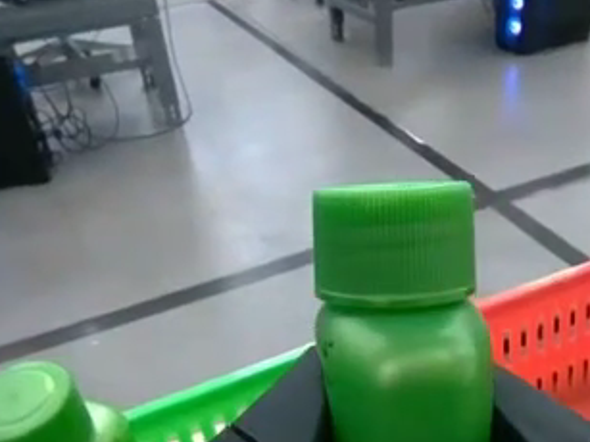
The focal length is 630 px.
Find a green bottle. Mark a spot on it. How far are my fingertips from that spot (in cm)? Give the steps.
Where the fingertips would meet: pixel (397, 389), depth ≈ 11.0 cm
Green bottle: pixel (402, 339), depth ≈ 7.7 cm
Ahead = object depth − fingertip depth = 7.7 − 11.0 = -3.3 cm
Right of the fingertips ≈ -0.2 cm
Down from the fingertips ≈ -1.2 cm
Distance = √(ahead² + right² + down²) = √((-3.3)² + (-0.2)² + (-1.2)²) = 3.5 cm
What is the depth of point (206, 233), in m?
2.01
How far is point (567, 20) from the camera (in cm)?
329.7
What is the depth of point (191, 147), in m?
2.56
